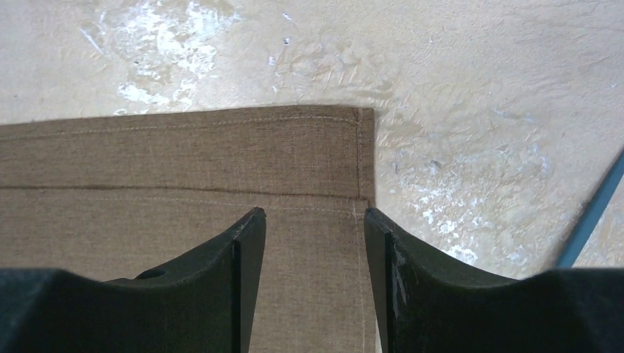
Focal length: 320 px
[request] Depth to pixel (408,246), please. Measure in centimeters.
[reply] 9.6cm
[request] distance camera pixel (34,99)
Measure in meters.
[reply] 0.208m
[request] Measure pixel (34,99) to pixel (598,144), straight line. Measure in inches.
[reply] 13.8in
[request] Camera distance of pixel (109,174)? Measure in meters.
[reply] 0.216m
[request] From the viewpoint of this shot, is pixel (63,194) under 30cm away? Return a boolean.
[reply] true
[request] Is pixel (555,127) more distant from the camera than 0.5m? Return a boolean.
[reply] false
